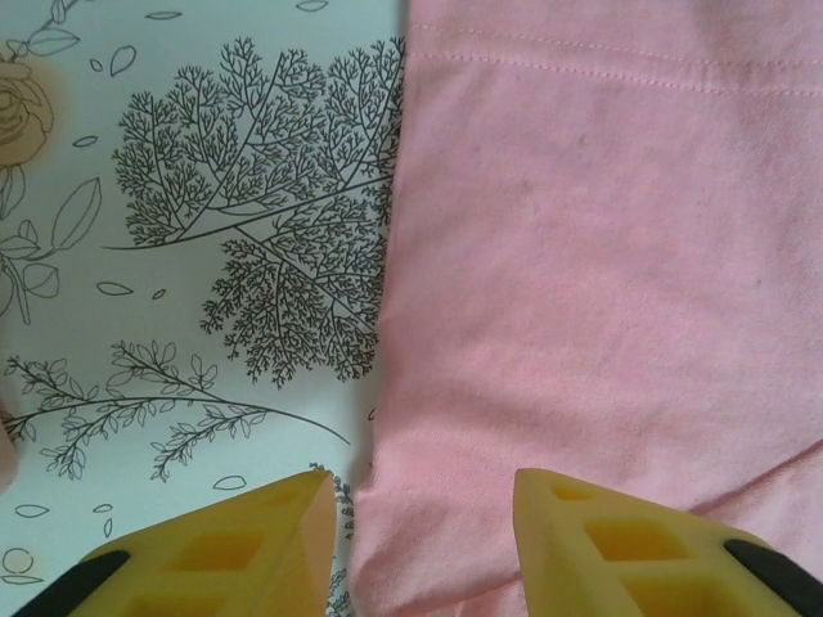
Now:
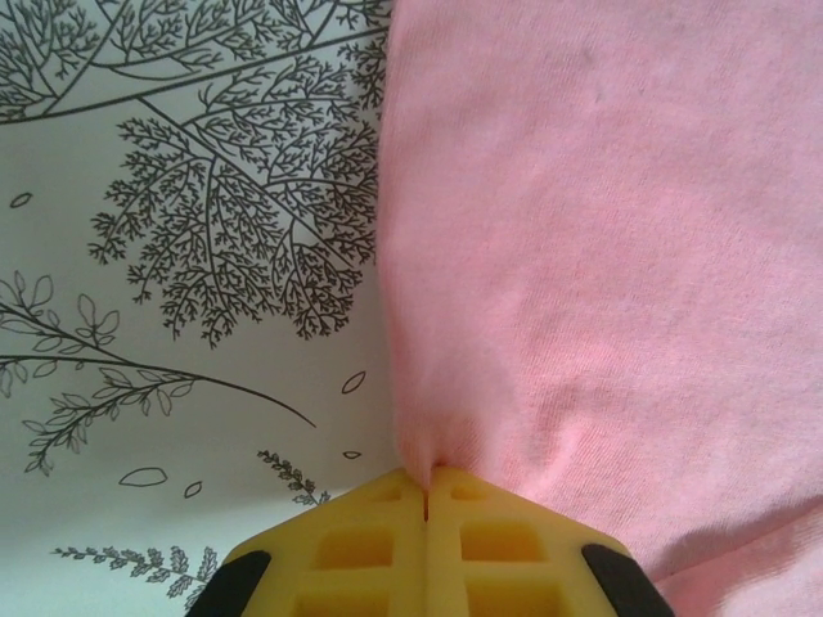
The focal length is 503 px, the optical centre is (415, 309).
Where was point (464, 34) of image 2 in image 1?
[443, 176]
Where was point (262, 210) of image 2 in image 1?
[313, 294]
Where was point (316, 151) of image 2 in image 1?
[348, 254]
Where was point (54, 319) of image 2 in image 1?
[175, 372]
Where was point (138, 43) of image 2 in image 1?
[235, 193]
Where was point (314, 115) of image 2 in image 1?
[346, 232]
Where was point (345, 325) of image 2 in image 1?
[369, 371]
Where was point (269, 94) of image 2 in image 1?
[317, 220]
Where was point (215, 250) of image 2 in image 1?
[281, 322]
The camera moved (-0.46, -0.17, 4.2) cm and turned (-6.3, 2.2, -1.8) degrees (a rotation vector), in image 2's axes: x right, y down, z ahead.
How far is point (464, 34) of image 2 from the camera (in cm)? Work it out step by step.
In image 1: (443, 176)
Lens distortion: small
With the camera's turn undone = (443, 176) rotated by (6.3, -2.2, 1.8) degrees = (429, 116)
Shift in y = 116 - 34 = 82 px
Pixels from centre = 116 - 309 = -193 px
Depth = (focal length · move down - pixels from centre · move ahead) / shift = (503 · (-0.17) - (-193) · 4.2) / 82 = (-85.51 - (-810.6)) / 82 = 725.09 / 82 = 8.8 cm
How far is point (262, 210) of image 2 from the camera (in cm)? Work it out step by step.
In image 1: (313, 294)
Lens distortion: small
With the camera's turn undone = (313, 294) rotated by (6.3, -2.2, 1.8) degrees = (293, 234)
Shift in x = 293 - 262 = 31 px
Pixels from centre = 293 - 415 = -122 px
Depth = (focal length · move right - pixels from centre · move ahead) / shift = (503 · (-0.46) - (-122) · 4.2) / 31 = (-231.38 - (-512.4)) / 31 = 281.02 / 31 = 9.1 cm
